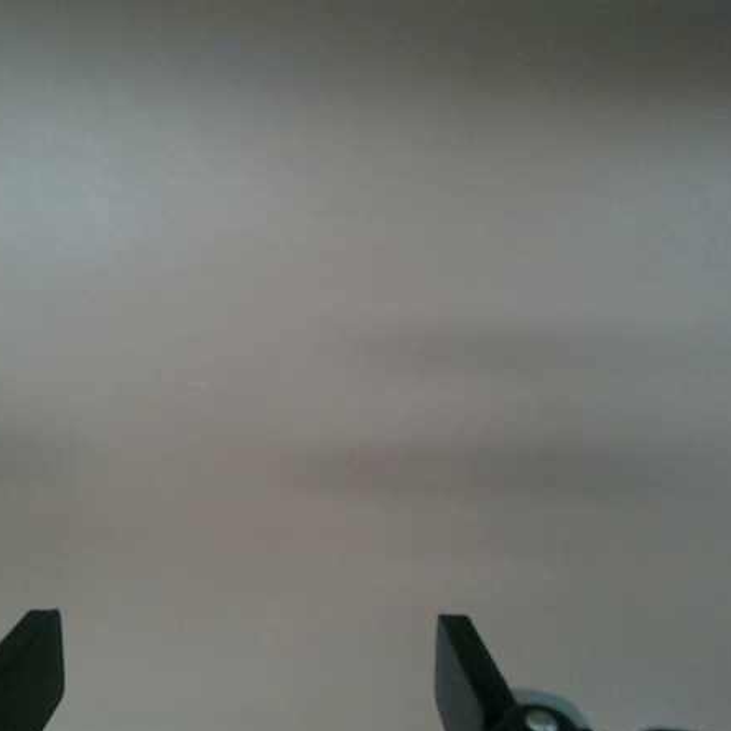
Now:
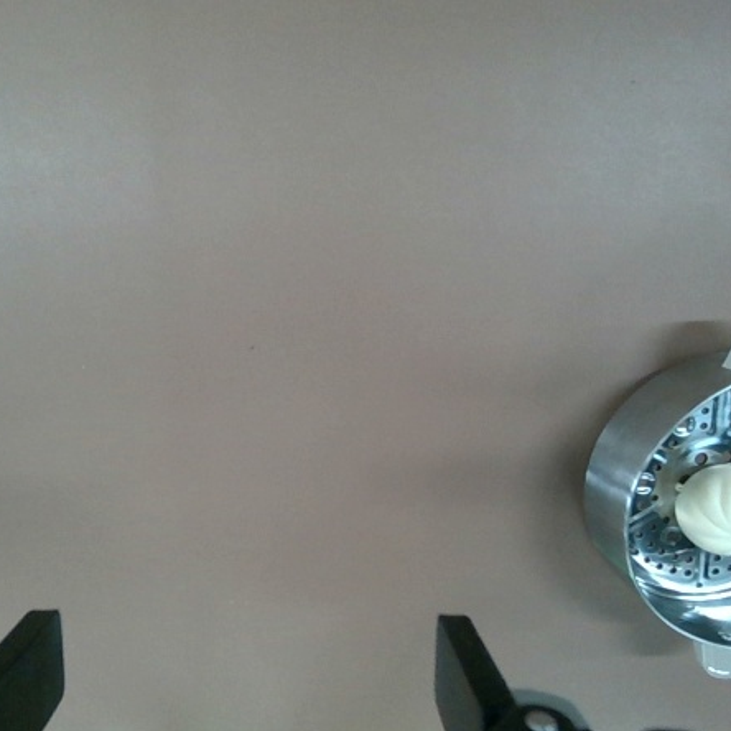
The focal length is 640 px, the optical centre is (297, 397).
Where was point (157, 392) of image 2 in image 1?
[411, 590]
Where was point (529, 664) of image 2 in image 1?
out of view
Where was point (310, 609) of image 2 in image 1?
out of view
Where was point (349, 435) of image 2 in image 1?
[612, 648]
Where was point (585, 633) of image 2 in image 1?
out of view
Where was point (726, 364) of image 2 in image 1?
out of view
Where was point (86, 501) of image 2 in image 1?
[314, 692]
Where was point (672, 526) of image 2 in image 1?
out of view
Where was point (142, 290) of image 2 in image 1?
[414, 486]
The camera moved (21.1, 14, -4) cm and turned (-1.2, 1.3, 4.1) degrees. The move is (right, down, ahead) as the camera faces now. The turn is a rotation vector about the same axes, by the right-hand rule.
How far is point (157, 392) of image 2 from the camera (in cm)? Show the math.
Same point in image 1: (411, 590)
Lens distortion: small
With the camera's turn undone = (411, 590) rotated by (1.2, -1.3, -4.1) degrees = (408, 567)
Shift in x = 408 − 157 = 251 px
Pixels from centre = 408 − 297 = 111 px
Depth = (focal length × move right − pixels from centre × move ahead) / shift = (640 × 21.1 − 111 × (-4)) / 251 = (13504 − (-444)) / 251 = 13948 / 251 = 55.6 cm
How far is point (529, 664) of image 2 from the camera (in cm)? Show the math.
Same point in image 1: out of view, so can't triangulate
Estimated depth ≈ 62.0 cm
